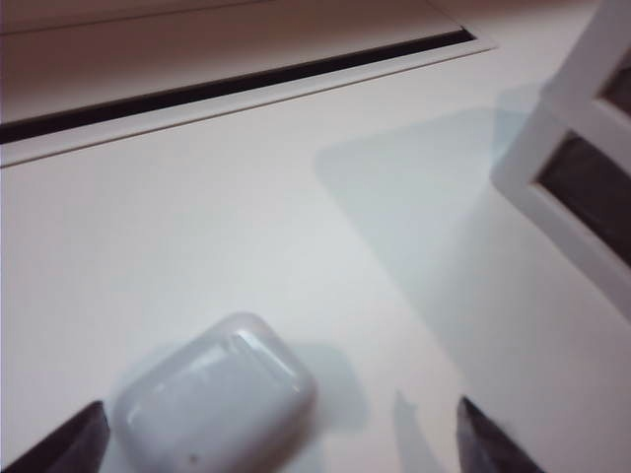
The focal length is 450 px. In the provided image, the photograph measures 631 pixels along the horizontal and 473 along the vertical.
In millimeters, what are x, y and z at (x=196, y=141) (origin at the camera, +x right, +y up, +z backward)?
(-62, 47, -218)

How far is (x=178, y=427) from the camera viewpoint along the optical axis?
12.2 centimetres

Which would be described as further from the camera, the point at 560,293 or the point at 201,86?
the point at 201,86

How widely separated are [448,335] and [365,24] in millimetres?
242

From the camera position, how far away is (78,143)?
20.4cm

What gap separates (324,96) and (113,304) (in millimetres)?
164

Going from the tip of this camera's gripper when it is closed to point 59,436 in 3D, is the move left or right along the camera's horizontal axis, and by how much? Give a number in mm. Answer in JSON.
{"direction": "left", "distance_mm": 39}

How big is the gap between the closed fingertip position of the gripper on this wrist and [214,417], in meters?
0.038

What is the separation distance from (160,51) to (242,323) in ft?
0.621

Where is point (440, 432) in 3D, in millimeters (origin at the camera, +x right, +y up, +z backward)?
(40, -66, -154)

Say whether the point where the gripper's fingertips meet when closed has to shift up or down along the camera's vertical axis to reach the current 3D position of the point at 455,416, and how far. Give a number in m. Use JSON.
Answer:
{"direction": "down", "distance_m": 0.025}

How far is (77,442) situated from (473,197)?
19.9 cm

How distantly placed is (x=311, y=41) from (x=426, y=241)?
0.550 feet

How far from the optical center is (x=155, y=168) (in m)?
0.203

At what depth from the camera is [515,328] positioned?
0.184 metres

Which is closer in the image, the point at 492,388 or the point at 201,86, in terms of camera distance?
the point at 492,388

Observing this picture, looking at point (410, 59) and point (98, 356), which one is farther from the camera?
point (410, 59)

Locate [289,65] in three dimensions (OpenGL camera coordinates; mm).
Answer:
(-21, 105, -273)

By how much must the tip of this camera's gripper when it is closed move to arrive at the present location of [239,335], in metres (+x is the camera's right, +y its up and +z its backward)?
(-0.017, 0.007, -0.045)

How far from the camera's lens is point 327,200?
0.209 metres

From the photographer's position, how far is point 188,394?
0.127 meters

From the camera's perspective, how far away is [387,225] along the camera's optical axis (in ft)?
0.676

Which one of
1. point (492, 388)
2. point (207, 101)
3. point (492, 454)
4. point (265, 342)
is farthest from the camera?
point (207, 101)

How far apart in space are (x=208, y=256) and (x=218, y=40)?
0.533ft

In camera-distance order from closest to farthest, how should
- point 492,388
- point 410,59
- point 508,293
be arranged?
point 492,388
point 508,293
point 410,59

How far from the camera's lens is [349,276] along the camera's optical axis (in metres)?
0.185

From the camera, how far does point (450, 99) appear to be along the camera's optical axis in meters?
0.282
